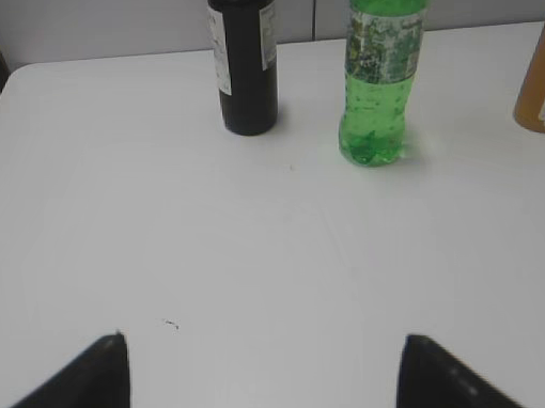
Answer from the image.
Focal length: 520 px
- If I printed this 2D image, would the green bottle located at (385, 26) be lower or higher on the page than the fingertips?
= higher
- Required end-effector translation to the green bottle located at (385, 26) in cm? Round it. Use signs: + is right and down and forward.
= (+9, -8, +31)
